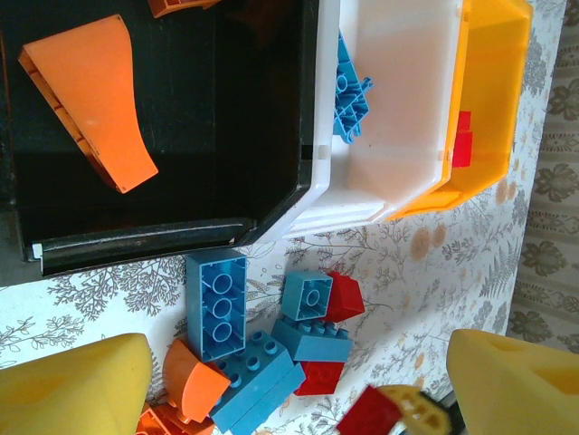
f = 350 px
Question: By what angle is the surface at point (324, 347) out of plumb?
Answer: 89°.

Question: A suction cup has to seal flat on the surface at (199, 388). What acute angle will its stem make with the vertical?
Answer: 2°.

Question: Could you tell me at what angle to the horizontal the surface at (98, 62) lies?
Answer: 2°.

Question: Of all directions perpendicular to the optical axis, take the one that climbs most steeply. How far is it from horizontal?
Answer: 41°.

